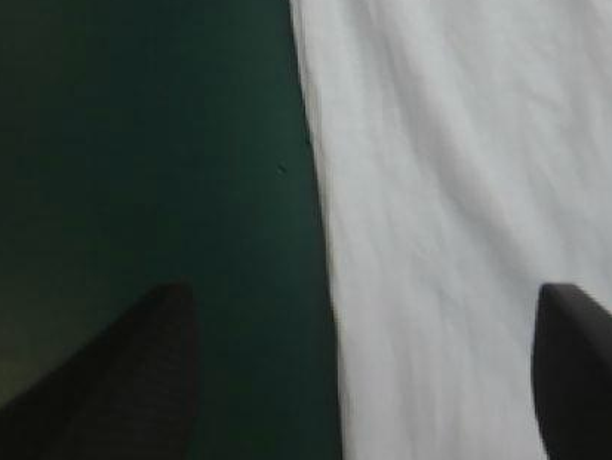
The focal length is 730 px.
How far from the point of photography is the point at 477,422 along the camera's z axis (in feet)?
0.781

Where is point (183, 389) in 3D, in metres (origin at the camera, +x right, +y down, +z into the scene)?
(-0.018, 0.024, 0.116)

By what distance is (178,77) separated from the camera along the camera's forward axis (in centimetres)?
26.7

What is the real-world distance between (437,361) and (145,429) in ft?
0.513

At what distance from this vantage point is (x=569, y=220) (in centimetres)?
24.9

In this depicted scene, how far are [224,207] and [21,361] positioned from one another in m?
0.080

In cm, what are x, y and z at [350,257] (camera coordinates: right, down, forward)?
(1.5, 0.9, 24.7)

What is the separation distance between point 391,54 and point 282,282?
8.8cm

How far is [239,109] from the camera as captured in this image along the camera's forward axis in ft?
0.868

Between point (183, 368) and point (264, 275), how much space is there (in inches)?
5.57

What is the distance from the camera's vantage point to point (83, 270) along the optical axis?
25.7cm

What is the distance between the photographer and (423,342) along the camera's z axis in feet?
0.799

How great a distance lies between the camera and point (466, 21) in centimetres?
25.4

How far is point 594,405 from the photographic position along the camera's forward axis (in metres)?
0.094

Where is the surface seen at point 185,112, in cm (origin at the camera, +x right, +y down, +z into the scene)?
(-4.3, -4.2, 26.5)

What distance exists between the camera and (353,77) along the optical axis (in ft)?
0.834

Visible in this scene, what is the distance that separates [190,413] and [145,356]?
0.084ft
